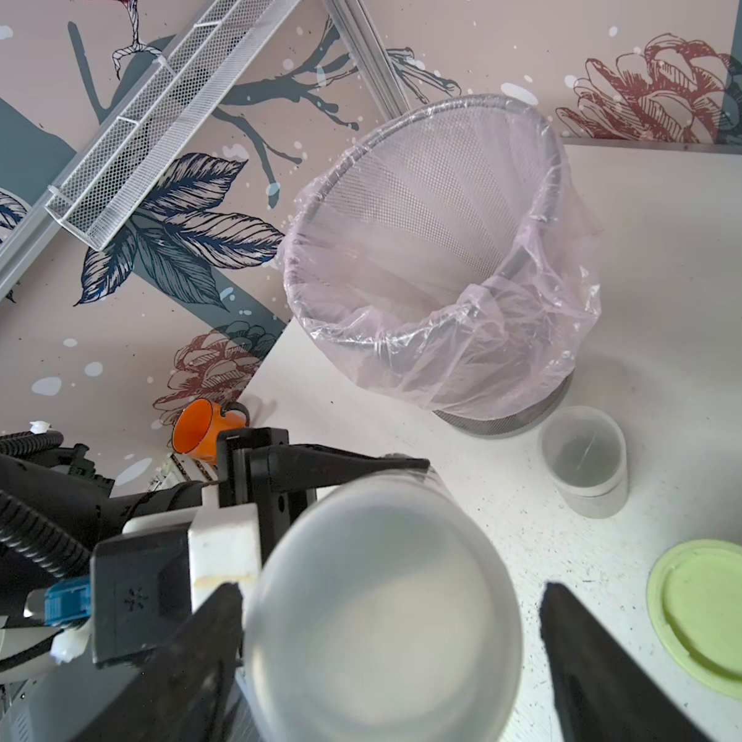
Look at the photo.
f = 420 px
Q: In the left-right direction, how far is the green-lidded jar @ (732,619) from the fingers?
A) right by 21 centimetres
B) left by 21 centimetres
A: A
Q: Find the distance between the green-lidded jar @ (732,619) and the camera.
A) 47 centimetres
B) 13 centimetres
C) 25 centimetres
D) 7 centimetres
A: C
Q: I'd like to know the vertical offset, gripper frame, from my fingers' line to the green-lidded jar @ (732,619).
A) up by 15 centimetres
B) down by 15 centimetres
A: B
